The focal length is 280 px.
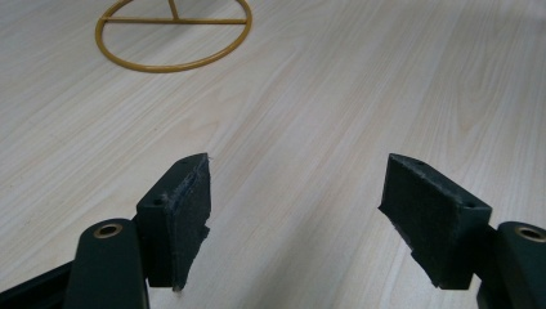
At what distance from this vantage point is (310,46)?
0.278 m

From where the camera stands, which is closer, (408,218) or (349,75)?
(408,218)

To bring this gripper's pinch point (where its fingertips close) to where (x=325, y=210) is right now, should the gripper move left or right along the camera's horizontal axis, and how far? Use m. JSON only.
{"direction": "right", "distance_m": 0.024}

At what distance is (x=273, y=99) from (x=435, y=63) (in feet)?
0.532

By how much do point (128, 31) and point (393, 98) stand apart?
272mm

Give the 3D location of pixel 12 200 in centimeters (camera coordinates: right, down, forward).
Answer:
(-17.5, 3.1, 18.6)

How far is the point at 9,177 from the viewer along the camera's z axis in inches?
7.72

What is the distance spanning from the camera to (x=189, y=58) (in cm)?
26.6

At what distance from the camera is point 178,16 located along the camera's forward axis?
296 mm

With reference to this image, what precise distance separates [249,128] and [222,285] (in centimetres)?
11.4

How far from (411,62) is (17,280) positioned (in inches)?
13.31

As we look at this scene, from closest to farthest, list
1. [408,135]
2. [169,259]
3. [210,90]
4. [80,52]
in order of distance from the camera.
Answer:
[169,259] < [408,135] < [210,90] < [80,52]

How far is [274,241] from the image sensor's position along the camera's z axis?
0.172 metres

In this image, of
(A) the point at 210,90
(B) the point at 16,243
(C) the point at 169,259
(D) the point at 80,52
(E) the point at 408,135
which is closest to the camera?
(C) the point at 169,259

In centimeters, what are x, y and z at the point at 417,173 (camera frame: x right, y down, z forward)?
(4.4, 0.6, 8.4)

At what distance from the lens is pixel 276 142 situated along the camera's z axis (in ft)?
0.700

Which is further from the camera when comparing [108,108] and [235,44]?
[235,44]

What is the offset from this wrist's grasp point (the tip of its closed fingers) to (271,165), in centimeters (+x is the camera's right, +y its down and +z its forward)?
(-1.1, 0.0, 8.9)

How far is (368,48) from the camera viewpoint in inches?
10.92

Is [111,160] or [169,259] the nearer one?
[169,259]

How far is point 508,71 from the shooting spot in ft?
0.849

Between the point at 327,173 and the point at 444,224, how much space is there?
12.6 cm

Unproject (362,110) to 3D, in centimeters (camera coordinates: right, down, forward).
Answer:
(7.4, -3.7, 23.2)

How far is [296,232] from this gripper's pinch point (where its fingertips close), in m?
0.074

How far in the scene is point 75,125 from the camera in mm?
222

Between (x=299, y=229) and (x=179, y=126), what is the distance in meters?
0.123

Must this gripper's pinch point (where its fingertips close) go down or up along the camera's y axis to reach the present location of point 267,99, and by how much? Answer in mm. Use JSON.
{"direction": "up", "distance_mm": 54}
